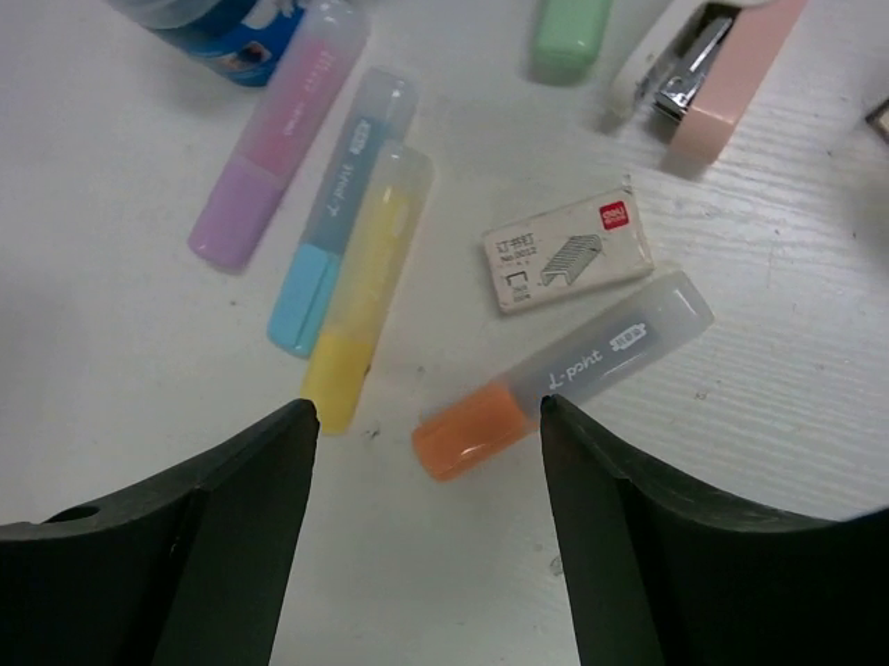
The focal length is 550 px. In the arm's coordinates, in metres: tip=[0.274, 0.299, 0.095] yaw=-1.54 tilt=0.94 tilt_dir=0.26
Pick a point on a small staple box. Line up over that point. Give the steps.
Small staple box: pixel (575, 249)
Where the gripper would land: (480, 393)
Error right in the image ≈ 0.037 m
Error up in the image ≈ 0.051 m
Image right, in the arm's axes = (cos(yaw), sin(yaw)) = (cos(-1.54), sin(-1.54)) = (0.031, -1.000)
Image up, in the arm's axes = (-sin(yaw), cos(yaw)) = (1.000, 0.031)
Move = error right × image right + error up × image up = 0.037 × (0.031, -1.000) + 0.051 × (1.000, 0.031) = (0.052, -0.035) m
Target = tip + move = (0.274, 0.299) + (0.052, -0.035) = (0.326, 0.264) m
Length of the move = √(0.052² + (-0.035)²) = 0.063 m
Already lined up (within 0.02 m)? 0.063 ≥ 0.02, so no
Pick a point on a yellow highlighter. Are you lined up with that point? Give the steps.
Yellow highlighter: pixel (393, 201)
Where the gripper would land: (480, 393)
Error right in the image ≈ -0.030 m
Error up in the image ≈ 0.072 m
Image right, in the arm's axes = (cos(yaw), sin(yaw)) = (cos(-1.54), sin(-1.54)) = (0.031, -1.000)
Image up, in the arm's axes = (-sin(yaw), cos(yaw)) = (1.000, 0.031)
Move = error right × image right + error up × image up = -0.030 × (0.031, -1.000) + 0.072 × (1.000, 0.031) = (0.071, 0.032) m
Target = tip + move = (0.274, 0.299) + (0.071, 0.032) = (0.345, 0.331) m
Length of the move = √(0.071² + 0.032²) = 0.078 m
Lined up (within 0.02 m)? 0.078 ≥ 0.02, so no
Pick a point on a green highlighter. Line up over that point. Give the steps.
Green highlighter: pixel (572, 24)
Where the gripper would land: (480, 393)
Error right in the image ≈ 0.038 m
Error up in the image ≈ 0.128 m
Image right, in the arm's axes = (cos(yaw), sin(yaw)) = (cos(-1.54), sin(-1.54)) = (0.031, -1.000)
Image up, in the arm's axes = (-sin(yaw), cos(yaw)) = (1.000, 0.031)
Move = error right × image right + error up × image up = 0.038 × (0.031, -1.000) + 0.128 × (1.000, 0.031) = (0.129, -0.034) m
Target = tip + move = (0.274, 0.299) + (0.129, -0.034) = (0.403, 0.265) m
Length of the move = √(0.129² + (-0.034)²) = 0.133 m
Already lined up (within 0.02 m)? 0.133 ≥ 0.02, so no
